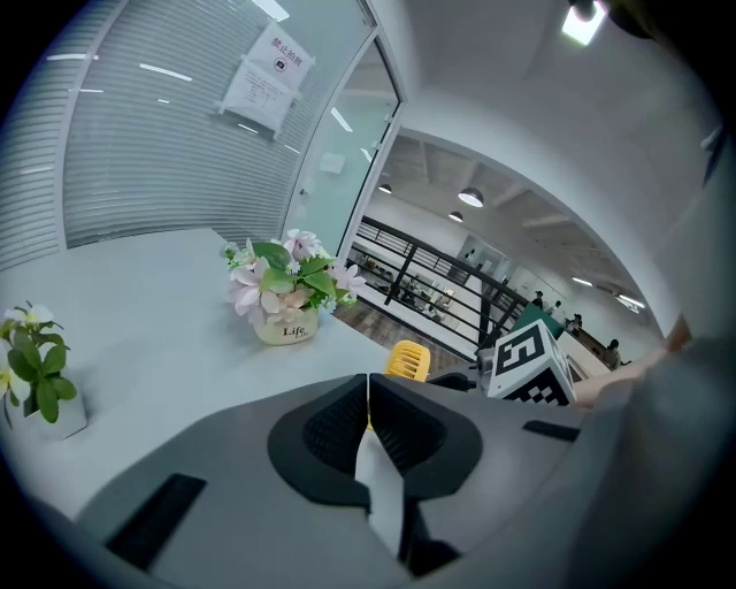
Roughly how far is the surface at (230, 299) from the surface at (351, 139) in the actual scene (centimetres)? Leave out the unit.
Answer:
205.4
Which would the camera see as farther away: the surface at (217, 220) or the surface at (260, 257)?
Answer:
surface at (217, 220)
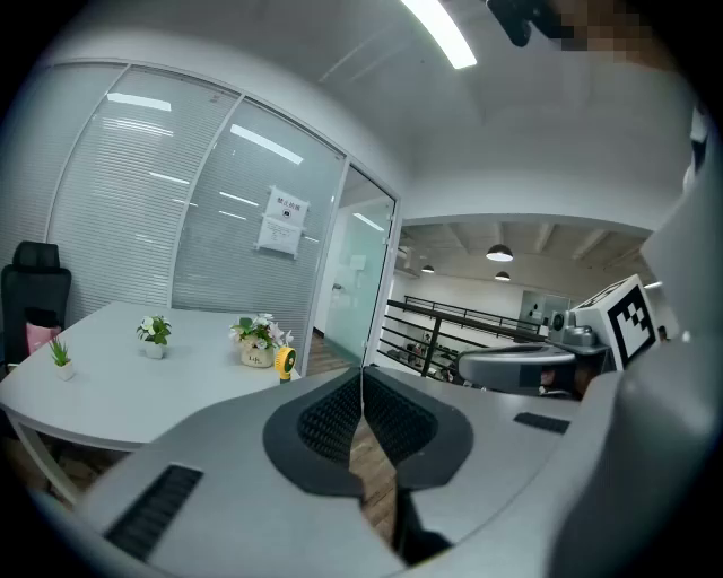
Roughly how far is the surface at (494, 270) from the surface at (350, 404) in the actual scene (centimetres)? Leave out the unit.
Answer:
573.2
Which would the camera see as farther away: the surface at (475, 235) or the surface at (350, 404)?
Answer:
surface at (475, 235)
